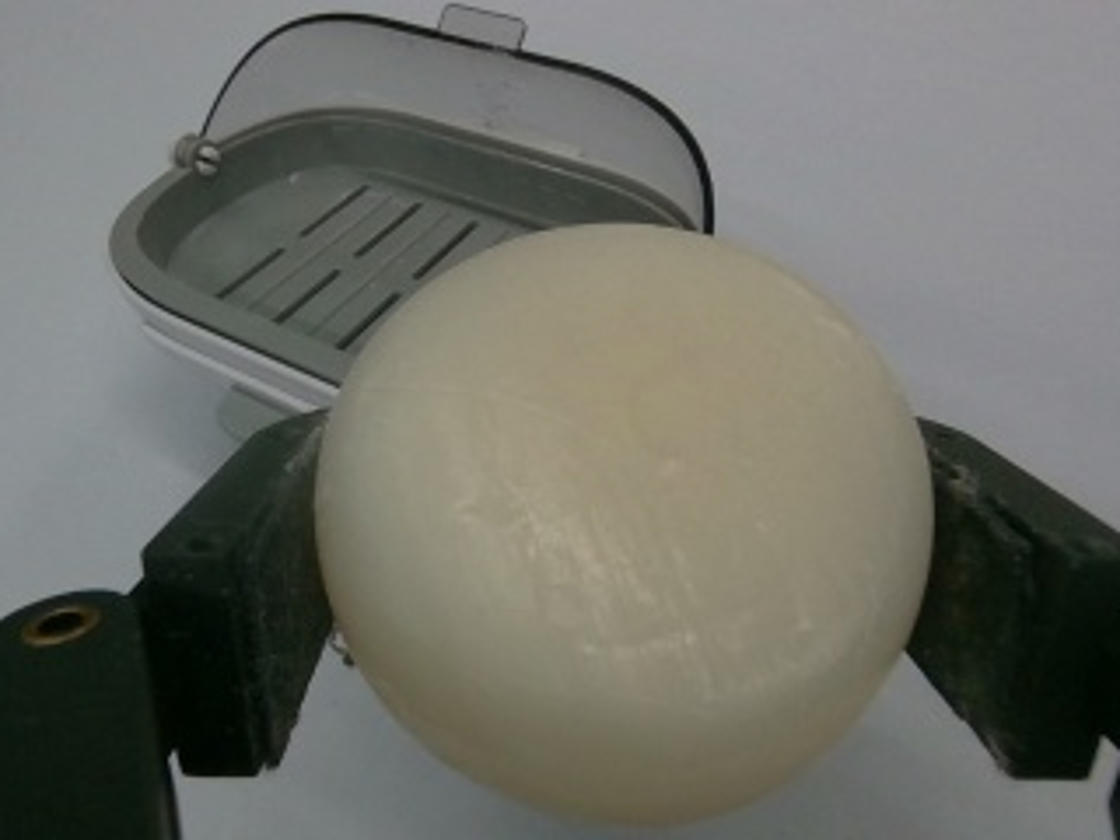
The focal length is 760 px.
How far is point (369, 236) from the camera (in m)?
0.179
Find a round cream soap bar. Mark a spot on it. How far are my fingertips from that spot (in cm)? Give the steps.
Where the fingertips would meet: pixel (601, 463), depth ≈ 11.2 cm
Round cream soap bar: pixel (621, 484), depth ≈ 6.5 cm
Ahead = object depth - fingertip depth = 6.5 - 11.2 = -4.7 cm
Right of the fingertips ≈ -0.2 cm
Down from the fingertips ≈ -0.1 cm
Straight-line distance = sqrt(ahead^2 + right^2 + down^2) = sqrt((-4.7)^2 + (-0.2)^2 + (-0.1)^2) = 4.7 cm
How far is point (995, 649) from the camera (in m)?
0.071
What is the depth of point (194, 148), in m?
0.175
